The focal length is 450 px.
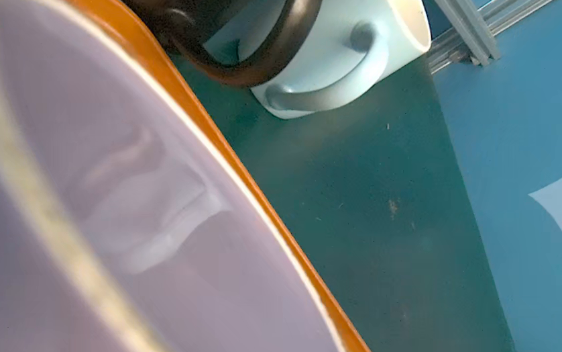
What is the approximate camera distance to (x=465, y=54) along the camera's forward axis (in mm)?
743

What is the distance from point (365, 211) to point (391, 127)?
0.159 m

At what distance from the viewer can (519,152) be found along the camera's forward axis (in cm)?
68.0

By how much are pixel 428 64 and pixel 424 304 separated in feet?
1.592

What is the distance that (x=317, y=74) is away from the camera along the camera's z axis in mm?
270

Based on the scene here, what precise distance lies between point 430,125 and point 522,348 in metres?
0.345

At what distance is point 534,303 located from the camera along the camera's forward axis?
2.070ft

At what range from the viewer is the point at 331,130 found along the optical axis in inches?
14.94

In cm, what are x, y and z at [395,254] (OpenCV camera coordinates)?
(10.1, 6.7, 38.3)

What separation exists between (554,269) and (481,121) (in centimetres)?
24.1

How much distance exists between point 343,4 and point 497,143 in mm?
546

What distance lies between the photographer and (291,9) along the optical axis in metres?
0.184

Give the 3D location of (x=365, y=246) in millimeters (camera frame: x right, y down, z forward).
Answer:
(67, 54, 346)

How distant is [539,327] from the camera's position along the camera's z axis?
2.037ft

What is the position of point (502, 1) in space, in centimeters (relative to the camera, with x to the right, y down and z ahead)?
(33.2, -23.3, 70.3)

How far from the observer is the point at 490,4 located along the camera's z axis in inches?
28.03

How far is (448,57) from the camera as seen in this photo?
0.756 m
